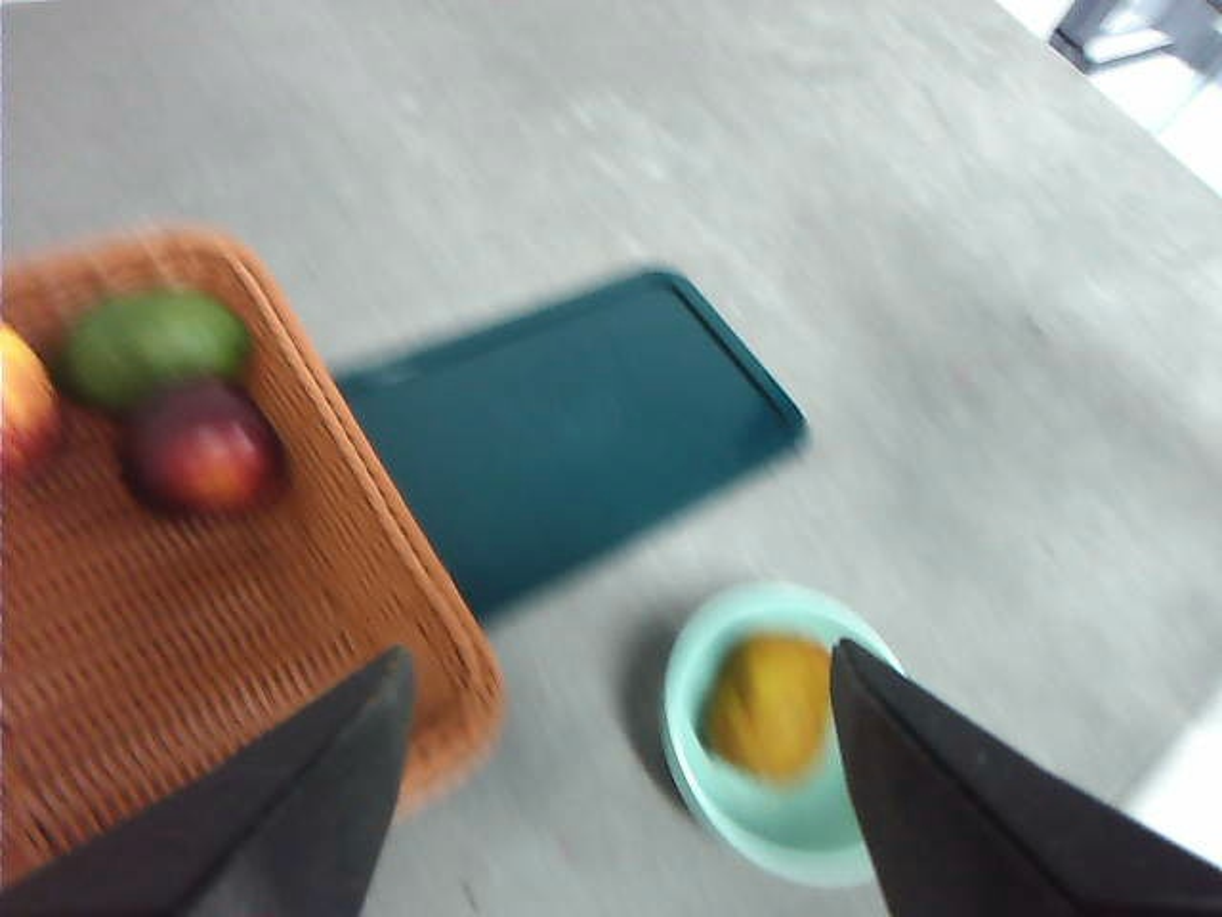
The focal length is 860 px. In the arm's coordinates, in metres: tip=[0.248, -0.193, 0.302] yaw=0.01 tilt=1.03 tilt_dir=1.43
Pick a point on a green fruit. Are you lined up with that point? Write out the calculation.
Green fruit: at (155, 344)
Going straight down, the gripper lands: below the image
Error right in the image ~ -0.165 m
Error up in the image ~ 0.223 m
Image right, in the arm's axes = (cos(yaw), sin(yaw)) = (cos(0.01), sin(0.01)) = (1.000, 0.010)
Image up, in the arm's axes = (-sin(yaw), cos(yaw)) = (-0.010, 1.000)
Move = error right * image right + error up * image up = -0.165 * (1.000, 0.010) + 0.223 * (-0.010, 1.000) = (-0.167, 0.221) m
New position = tip + move = (0.248, -0.193) + (-0.167, 0.221) = (0.081, 0.028) m
Length of the move = sqrt((-0.167)**2 + 0.221**2) = 0.277 m
Lined up (within 0.02 m)? 0.277 >= 0.02, so no
